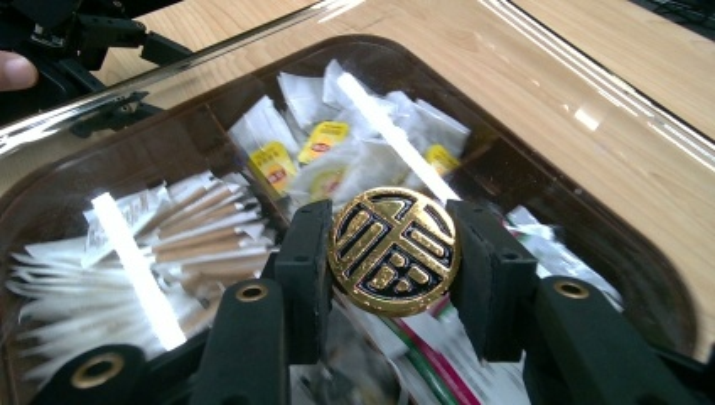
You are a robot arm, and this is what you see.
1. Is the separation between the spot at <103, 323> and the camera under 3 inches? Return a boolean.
False
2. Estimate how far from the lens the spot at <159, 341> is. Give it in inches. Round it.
Roughly 6 inches
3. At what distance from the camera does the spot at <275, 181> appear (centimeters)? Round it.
Roughly 23 centimeters
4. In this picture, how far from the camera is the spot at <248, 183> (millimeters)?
Roughly 222 millimeters
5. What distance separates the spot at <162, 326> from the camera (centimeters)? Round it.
Roughly 16 centimeters
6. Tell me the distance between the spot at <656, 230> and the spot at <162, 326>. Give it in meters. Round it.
Roughly 0.29 meters
